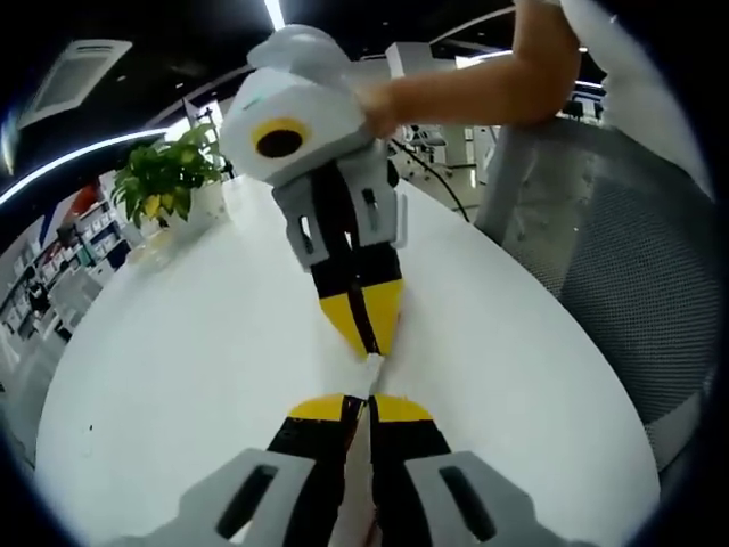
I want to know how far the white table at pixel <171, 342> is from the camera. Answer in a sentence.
The scene depth at the white table at pixel <171, 342> is 0.232 m.
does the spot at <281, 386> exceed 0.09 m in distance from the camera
Yes.
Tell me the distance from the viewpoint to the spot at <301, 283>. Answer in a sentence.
The camera sees the spot at <301, 283> at a depth of 0.269 m.
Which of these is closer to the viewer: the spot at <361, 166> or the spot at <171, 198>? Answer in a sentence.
Out of the spot at <361, 166> and the spot at <171, 198>, closest to the camera is the spot at <361, 166>.
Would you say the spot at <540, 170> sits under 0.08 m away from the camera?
No.
